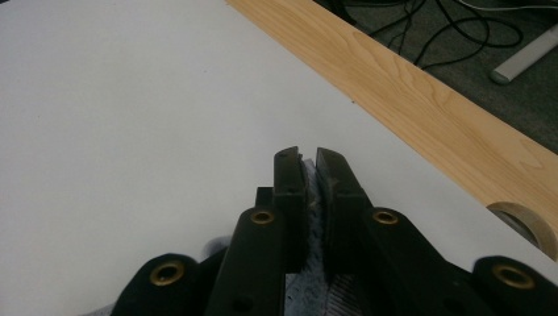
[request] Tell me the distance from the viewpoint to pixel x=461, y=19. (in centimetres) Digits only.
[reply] 128.3
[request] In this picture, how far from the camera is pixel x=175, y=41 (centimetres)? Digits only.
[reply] 30.6
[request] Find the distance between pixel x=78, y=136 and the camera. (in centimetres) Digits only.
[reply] 24.7
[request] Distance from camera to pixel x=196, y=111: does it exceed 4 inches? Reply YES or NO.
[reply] YES
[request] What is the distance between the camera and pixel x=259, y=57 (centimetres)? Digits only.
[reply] 28.8
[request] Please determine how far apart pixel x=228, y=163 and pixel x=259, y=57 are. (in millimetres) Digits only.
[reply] 124
